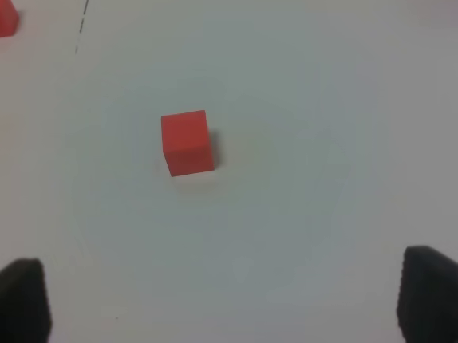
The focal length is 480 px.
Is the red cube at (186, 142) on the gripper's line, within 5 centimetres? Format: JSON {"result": false}
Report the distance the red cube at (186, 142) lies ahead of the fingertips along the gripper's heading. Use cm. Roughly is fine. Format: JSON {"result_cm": 27}
